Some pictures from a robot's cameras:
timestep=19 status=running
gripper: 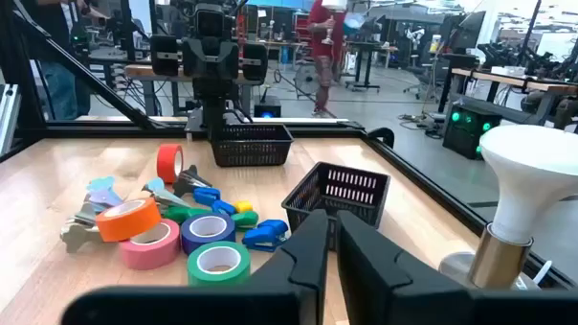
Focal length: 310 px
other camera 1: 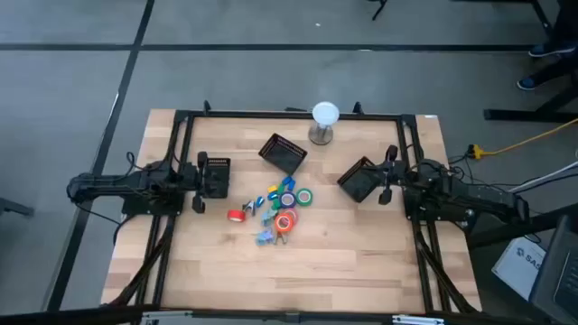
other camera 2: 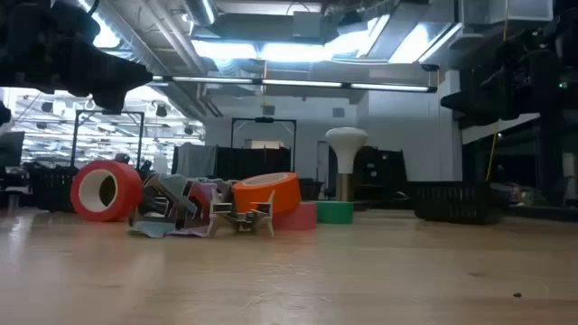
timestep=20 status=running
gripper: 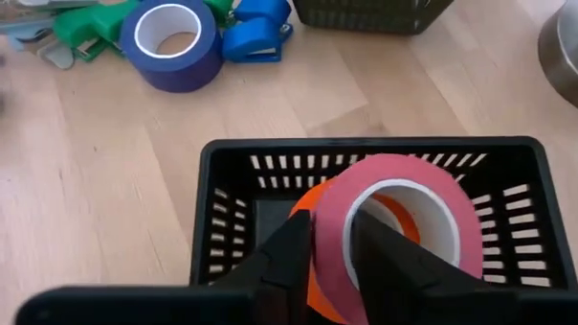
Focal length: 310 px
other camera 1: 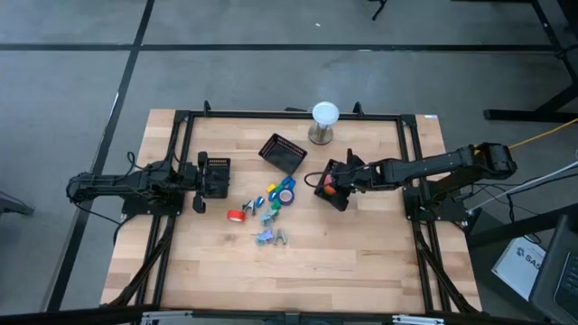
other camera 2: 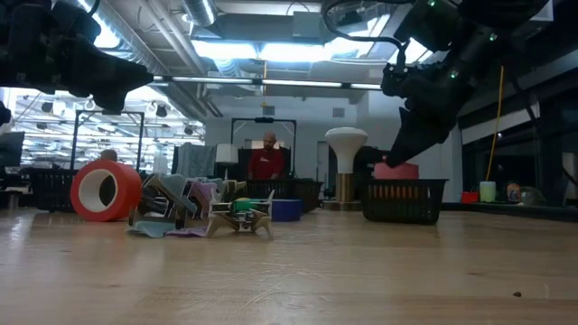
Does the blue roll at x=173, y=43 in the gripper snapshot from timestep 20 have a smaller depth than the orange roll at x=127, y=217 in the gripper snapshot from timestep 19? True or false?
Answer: true
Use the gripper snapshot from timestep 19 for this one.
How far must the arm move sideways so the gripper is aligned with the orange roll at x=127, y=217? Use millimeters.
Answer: left: 196 millimeters
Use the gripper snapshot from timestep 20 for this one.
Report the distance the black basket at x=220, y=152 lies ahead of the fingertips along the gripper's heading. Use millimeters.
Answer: 38 millimeters
